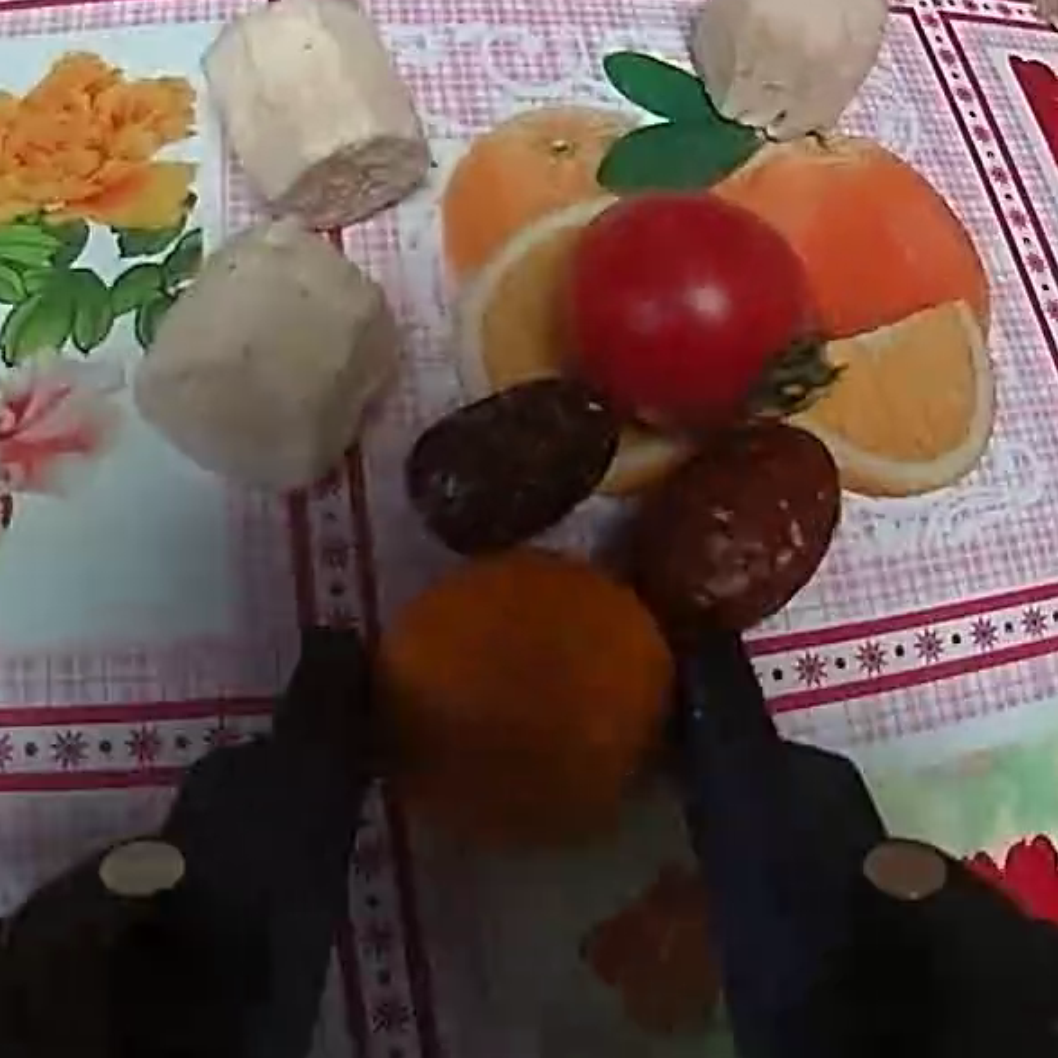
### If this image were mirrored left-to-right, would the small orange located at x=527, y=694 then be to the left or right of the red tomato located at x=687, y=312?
right

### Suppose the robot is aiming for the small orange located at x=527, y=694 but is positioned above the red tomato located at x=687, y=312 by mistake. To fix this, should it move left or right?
left

